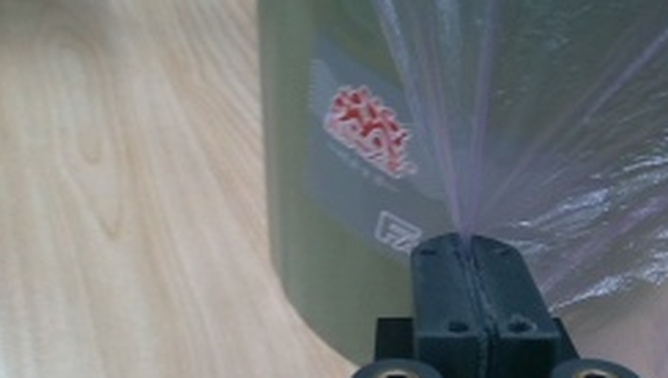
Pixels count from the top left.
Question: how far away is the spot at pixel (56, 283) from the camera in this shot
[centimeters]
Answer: 23.1 cm from the camera.

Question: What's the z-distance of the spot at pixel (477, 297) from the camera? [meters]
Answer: It's 0.085 m away.

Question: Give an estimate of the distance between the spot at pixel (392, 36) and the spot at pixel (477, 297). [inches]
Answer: approx 1.9 in

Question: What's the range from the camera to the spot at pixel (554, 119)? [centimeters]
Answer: I'd say 10.5 cm.

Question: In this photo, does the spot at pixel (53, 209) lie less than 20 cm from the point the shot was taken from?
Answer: no

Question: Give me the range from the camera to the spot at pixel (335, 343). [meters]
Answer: Around 0.218 m.

